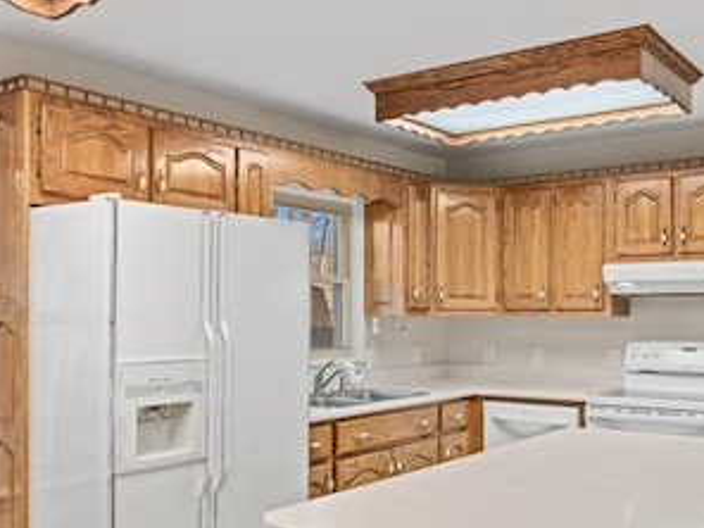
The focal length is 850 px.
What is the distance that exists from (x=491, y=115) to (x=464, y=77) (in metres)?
0.34

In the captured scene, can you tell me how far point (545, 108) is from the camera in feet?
11.0

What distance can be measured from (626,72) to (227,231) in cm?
155

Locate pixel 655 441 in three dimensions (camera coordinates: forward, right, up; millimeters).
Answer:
(2870, 1069, -624)

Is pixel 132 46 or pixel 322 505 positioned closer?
pixel 322 505

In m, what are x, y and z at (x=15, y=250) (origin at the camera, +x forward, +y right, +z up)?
(3.12, -1.15, 0.04)

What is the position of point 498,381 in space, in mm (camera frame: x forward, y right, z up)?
(5217, 920, -738)

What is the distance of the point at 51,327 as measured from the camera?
9.95 ft

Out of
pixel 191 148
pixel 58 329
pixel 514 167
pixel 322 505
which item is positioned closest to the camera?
pixel 322 505

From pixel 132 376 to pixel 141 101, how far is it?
1.42 metres

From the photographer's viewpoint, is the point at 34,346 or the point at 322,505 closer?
the point at 322,505

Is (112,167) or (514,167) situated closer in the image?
(112,167)

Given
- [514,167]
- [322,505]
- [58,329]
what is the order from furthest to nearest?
[514,167], [58,329], [322,505]

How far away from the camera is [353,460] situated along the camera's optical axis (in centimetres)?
392

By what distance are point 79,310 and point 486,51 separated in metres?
1.77

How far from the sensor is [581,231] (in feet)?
15.5

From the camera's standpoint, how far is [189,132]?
3572 millimetres

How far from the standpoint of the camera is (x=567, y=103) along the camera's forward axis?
3264 millimetres

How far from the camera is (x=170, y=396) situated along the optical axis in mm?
3034

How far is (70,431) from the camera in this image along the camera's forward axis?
2962mm

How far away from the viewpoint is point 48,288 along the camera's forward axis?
10.0 feet

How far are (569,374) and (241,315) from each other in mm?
2516

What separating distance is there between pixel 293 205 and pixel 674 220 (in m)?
2.06
